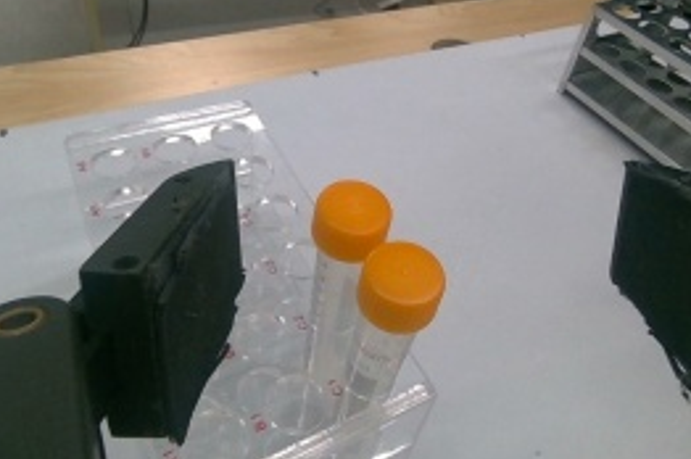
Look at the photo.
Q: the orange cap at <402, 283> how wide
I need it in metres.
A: 0.020 metres
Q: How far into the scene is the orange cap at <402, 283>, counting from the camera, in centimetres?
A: 13.7 centimetres
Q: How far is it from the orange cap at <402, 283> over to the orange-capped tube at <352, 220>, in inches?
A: 0.9 inches
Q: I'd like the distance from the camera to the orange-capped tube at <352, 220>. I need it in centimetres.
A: 15.0 centimetres
